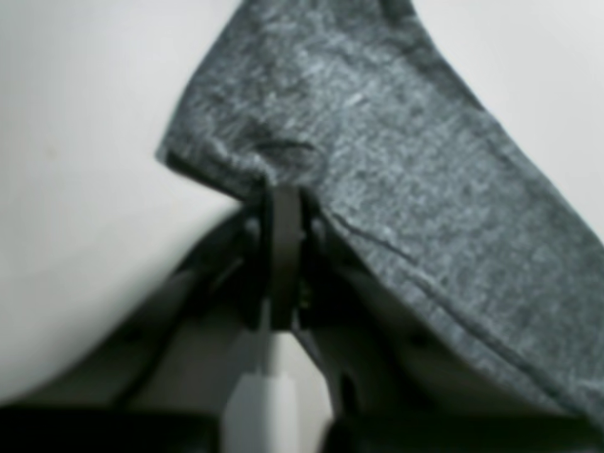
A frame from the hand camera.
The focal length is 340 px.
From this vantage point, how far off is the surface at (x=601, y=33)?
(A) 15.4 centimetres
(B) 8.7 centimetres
(A)

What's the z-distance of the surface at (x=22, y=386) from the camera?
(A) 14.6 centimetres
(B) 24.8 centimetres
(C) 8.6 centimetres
(C)

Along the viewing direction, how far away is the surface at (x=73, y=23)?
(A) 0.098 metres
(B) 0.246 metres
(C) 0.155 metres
(A)

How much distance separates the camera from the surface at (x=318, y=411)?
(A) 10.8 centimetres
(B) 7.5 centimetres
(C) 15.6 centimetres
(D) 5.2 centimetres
(A)

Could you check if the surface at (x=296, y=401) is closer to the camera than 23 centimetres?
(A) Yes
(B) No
(A)

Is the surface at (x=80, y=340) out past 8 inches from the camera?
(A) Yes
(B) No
(B)

